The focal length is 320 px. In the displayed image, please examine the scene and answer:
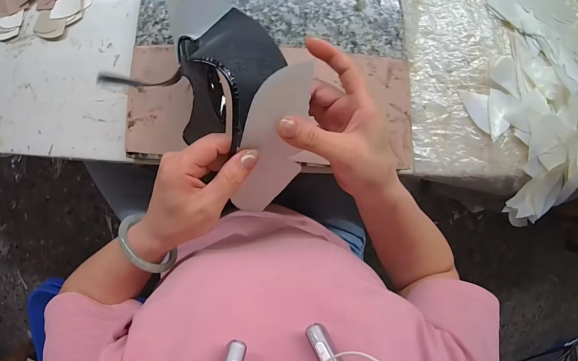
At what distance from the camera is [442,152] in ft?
1.442

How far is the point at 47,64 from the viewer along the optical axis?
375mm

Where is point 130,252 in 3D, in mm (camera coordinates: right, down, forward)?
(-147, 71, 269)

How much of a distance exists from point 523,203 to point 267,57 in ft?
1.811

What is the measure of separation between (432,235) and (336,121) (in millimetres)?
179

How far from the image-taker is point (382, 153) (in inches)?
10.10

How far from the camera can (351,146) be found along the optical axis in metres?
0.246

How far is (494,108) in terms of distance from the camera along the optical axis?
17.15 inches

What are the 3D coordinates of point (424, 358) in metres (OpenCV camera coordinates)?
(0.111, 0.138, 0.204)

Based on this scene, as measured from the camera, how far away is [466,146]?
0.443 m

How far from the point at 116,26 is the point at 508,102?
65.1cm

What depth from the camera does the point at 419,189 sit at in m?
1.208

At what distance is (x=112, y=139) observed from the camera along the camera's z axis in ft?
1.312

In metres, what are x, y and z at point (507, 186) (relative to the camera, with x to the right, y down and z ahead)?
(0.392, 0.021, 0.467)

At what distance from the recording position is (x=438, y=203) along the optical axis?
1.220 metres
